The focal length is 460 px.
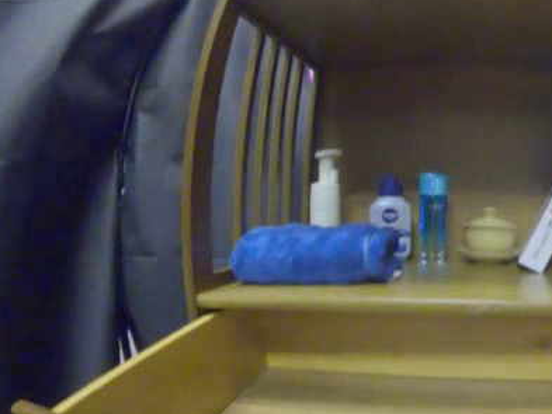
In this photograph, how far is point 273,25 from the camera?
588 millimetres

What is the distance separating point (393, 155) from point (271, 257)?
0.35 metres

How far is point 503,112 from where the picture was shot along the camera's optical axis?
0.67m

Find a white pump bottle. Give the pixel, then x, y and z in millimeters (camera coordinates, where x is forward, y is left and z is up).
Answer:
(326, 187), at (678, -73, 31)

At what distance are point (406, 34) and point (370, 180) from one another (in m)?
0.28

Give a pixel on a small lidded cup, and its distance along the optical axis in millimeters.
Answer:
[489, 233], 564 millimeters

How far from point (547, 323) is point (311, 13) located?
1.695 feet

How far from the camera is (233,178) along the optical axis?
1.818 ft

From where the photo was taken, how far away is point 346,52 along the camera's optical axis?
0.69 metres

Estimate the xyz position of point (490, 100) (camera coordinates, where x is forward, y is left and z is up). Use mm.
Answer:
(678, -320, 211)

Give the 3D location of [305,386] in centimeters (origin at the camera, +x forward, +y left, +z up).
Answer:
(47.0, -2.2, -21.8)

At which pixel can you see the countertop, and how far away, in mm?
[464, 296], 370 mm

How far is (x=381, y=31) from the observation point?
0.60 metres

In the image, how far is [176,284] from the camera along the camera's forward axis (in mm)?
846

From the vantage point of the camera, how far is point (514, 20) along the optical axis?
0.49 metres

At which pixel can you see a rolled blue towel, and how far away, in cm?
[313,254], 46.5 cm

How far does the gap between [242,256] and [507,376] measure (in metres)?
0.33

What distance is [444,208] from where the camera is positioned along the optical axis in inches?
24.48

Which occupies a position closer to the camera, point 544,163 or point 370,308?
point 370,308

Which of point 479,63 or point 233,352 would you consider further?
point 479,63

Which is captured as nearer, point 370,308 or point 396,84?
point 370,308
